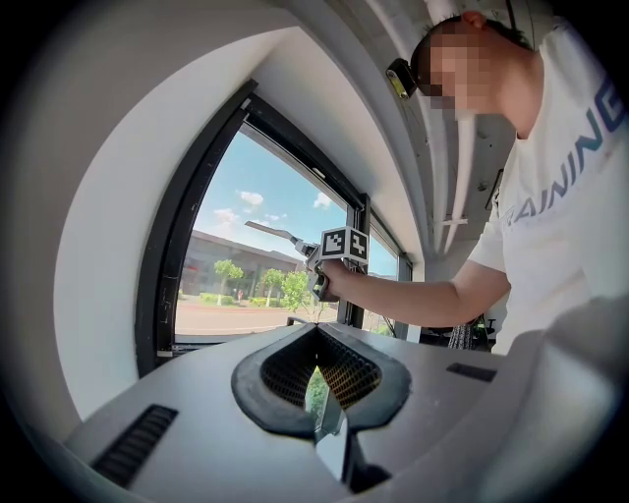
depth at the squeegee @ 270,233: 54 cm.
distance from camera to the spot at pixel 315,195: 74 cm.
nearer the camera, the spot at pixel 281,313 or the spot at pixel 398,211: The spot at pixel 281,313.
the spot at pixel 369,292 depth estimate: 28 cm.
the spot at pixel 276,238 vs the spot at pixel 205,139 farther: The spot at pixel 276,238.
